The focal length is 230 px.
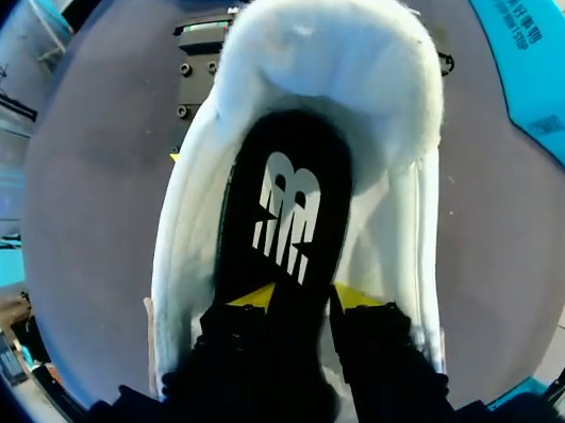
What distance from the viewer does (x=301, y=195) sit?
0.10 m

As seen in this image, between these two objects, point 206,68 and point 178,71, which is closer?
point 206,68

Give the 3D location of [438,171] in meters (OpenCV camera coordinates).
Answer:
(0.117, -0.029, 0.137)

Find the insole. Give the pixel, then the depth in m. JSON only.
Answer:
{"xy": [286, 205], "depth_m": 0.102}

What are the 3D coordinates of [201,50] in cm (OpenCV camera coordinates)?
(-3.9, -7.1, 7.7)

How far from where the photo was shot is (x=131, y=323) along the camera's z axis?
0.15 metres

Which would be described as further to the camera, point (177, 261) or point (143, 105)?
point (143, 105)

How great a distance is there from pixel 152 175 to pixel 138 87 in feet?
0.29

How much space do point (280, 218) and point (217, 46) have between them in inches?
3.31

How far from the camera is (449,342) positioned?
13.5cm

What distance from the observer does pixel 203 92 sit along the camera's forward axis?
0.272ft

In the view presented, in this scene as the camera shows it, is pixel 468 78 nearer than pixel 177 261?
No

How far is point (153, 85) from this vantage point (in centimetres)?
14.6

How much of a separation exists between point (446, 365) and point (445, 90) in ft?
0.85

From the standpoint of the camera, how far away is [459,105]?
0.14 meters

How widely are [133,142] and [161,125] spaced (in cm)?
3.0

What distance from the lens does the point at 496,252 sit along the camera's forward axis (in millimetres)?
133

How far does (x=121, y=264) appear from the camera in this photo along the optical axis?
0.484 feet
